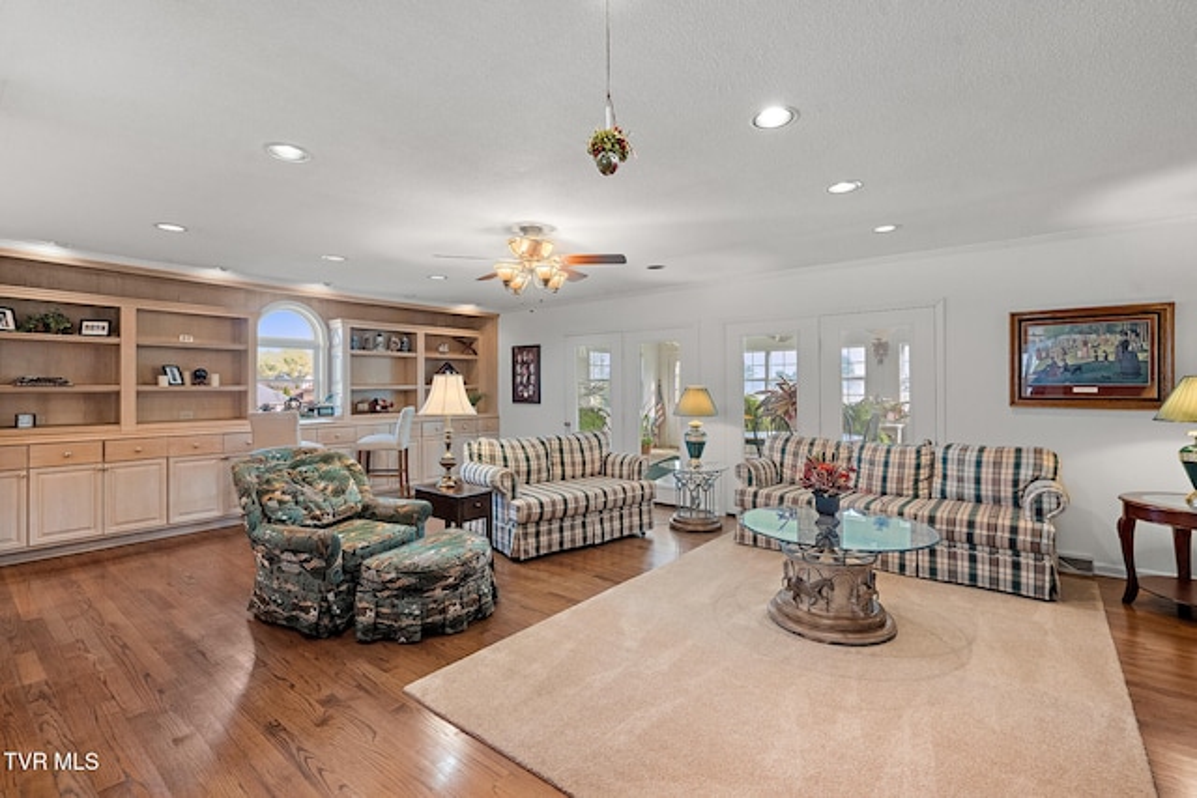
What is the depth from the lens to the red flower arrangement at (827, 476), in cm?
330.3
